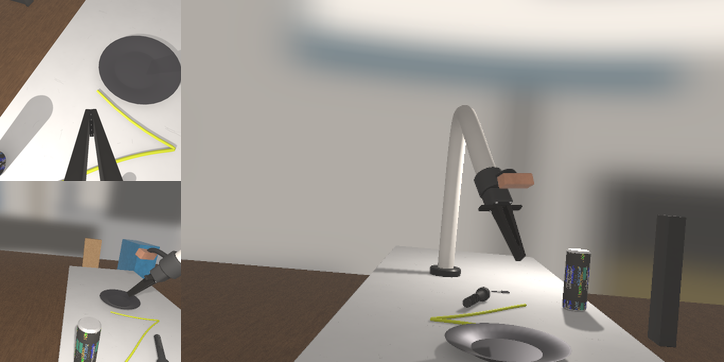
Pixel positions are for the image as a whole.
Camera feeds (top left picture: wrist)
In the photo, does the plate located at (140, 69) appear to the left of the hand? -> no
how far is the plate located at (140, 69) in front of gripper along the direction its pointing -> approx. 16.8 centimetres
